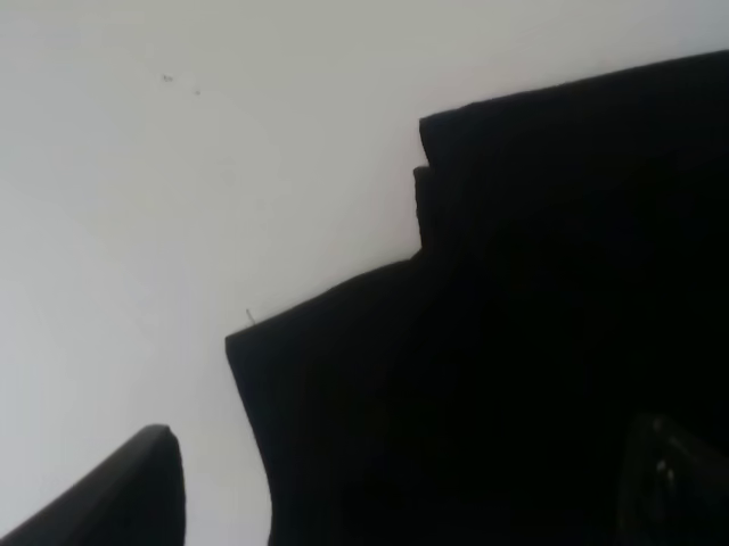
1. Find the distance between pixel (600, 25) and the camera.
Options: 0.078 m | 0.222 m | 0.132 m
0.222 m
2. What distance is pixel (98, 66) from the camera at?
Options: 0.209 m | 0.403 m
0.209 m
3. What's the straight distance from pixel (600, 25) over to pixel (98, 66)?
Options: 0.156 m | 0.022 m | 0.081 m | 0.042 m
0.156 m
4. Please tell me the depth of pixel (575, 241) as seen from the camera.
Options: 0.293 m | 0.145 m | 0.206 m
0.206 m
5. From the camera, how far is pixel (493, 91)?
Options: 0.311 m | 0.441 m | 0.219 m
0.219 m
6. What is the true 3D distance from pixel (111, 152) to pixel (301, 196)?
Options: 0.096 m | 0.058 m
0.058 m
